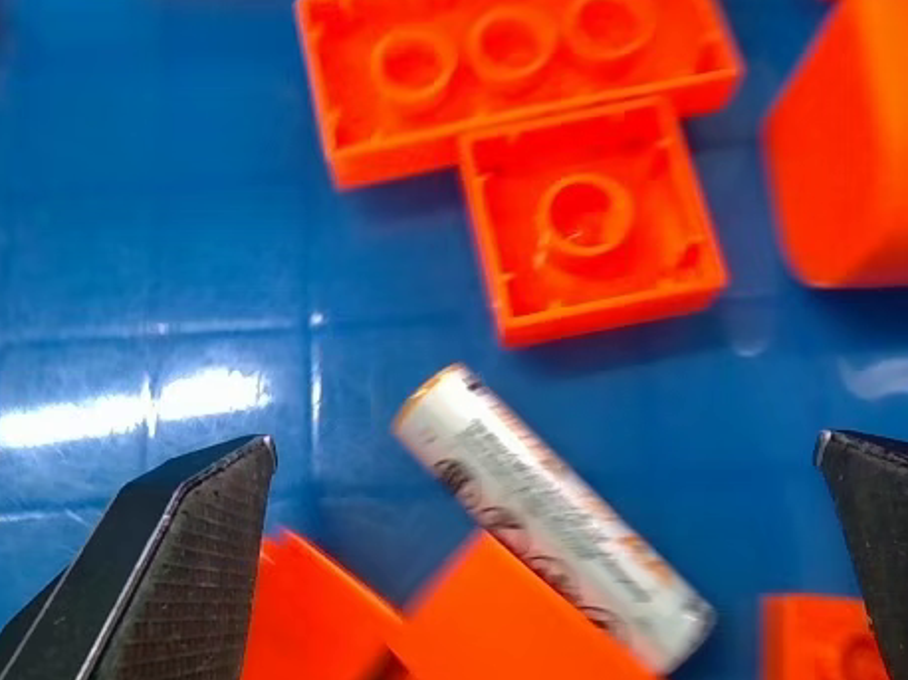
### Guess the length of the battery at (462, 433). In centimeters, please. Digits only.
5.2

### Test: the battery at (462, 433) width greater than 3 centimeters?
no

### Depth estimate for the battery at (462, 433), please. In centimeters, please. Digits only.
11.4

